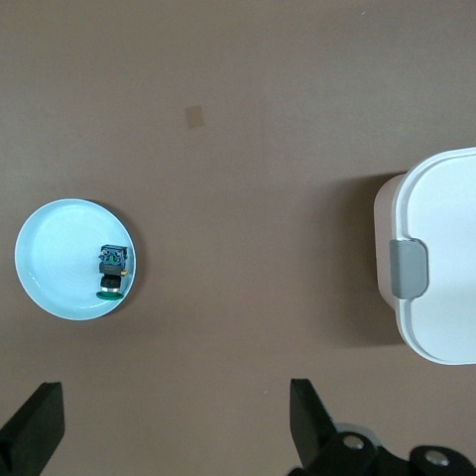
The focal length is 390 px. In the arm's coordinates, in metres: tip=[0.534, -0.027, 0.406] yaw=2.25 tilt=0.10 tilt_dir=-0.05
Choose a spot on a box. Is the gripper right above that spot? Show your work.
Box: pixel (458, 258)
Where the gripper would land: (215, 239)
Offset right in the image ~ 0.265 m
Offset up in the image ~ 0.002 m
Image right, in the arm's axes = (cos(yaw), sin(yaw)) = (cos(2.25), sin(2.25)) = (-0.628, 0.778)
Image up, in the arm's axes = (-sin(yaw), cos(yaw)) = (-0.778, -0.628)
Move = offset right * image right + offset up * image up = 0.265 * (-0.628, 0.778) + 0.002 * (-0.778, -0.628) = (-0.168, 0.205) m
Goal = tip + move = (0.534, -0.027) + (-0.168, 0.205) = (0.366, 0.178) m
Length of the move = sqrt((-0.168)**2 + 0.205**2) = 0.265 m
Lined up (within 0.02 m)? 0.265 >= 0.02, so no
